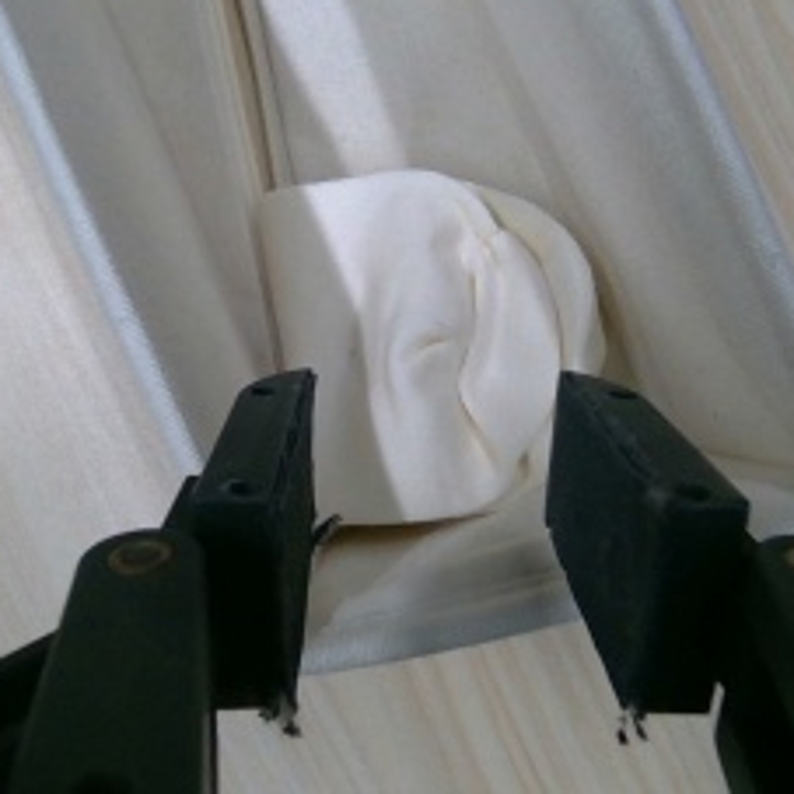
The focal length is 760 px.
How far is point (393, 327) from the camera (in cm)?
17.2
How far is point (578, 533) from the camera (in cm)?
9.1
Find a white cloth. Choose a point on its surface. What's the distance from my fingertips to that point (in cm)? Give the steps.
Where the fingertips would meet: at (418, 432), depth ≈ 11.2 cm
White cloth: at (428, 278), depth ≈ 17.4 cm
Ahead = object depth − fingertip depth = 17.4 − 11.2 = 6.2 cm
Right of the fingertips ≈ 0.7 cm
Down from the fingertips ≈ -3.1 cm
Total distance = √(ahead² + right² + down²) = √(6.2² + 0.7² + (-3.1)²) = 7.0 cm
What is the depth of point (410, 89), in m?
0.214
